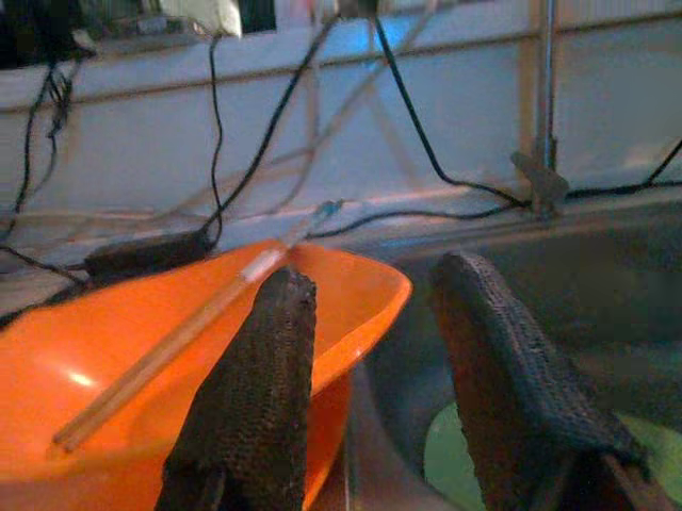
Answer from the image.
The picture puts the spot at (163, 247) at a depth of 0.487m.
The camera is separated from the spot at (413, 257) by 0.446m.
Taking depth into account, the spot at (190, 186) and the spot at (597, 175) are 0.499m apart.
